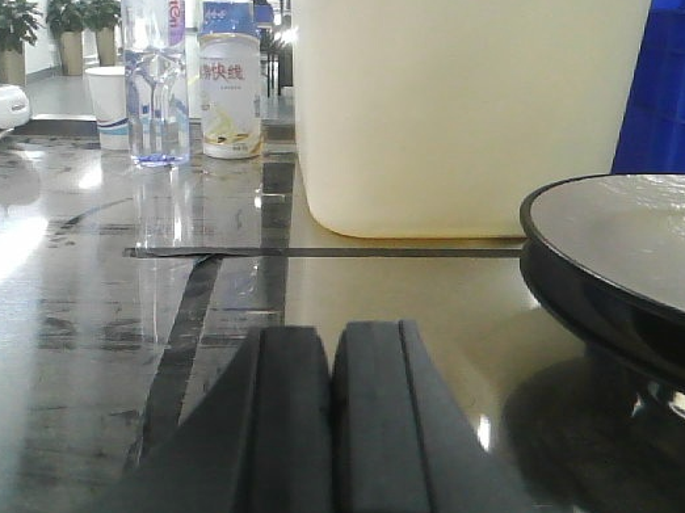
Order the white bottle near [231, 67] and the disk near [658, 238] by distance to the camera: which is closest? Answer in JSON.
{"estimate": "disk"}

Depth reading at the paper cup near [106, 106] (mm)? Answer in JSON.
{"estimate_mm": 670}

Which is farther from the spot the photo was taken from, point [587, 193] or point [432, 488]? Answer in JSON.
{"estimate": "point [587, 193]"}

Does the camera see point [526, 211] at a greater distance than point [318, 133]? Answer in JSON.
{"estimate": false}

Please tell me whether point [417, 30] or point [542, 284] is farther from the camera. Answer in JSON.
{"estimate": "point [417, 30]"}

